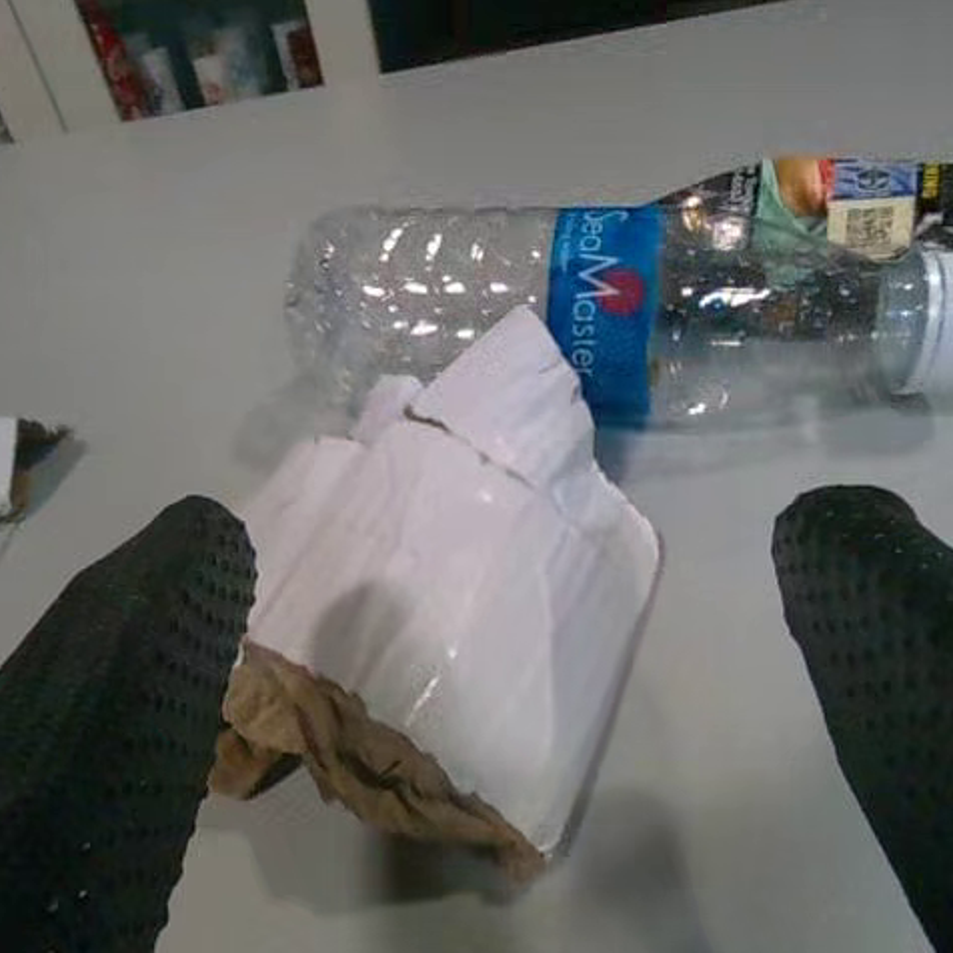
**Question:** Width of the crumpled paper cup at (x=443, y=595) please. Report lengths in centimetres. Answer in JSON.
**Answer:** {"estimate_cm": 8.4}

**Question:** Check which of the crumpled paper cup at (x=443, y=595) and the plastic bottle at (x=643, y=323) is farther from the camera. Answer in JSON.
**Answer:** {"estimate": "plastic bottle"}

